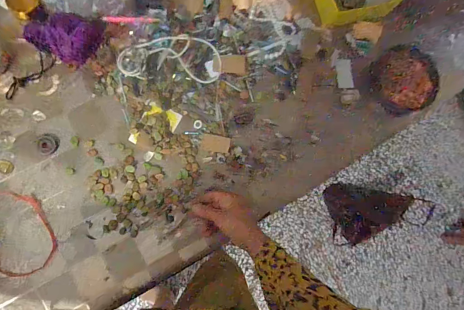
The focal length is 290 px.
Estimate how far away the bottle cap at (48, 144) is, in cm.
49.7
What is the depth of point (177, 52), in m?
0.492
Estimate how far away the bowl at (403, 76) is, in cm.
60.0
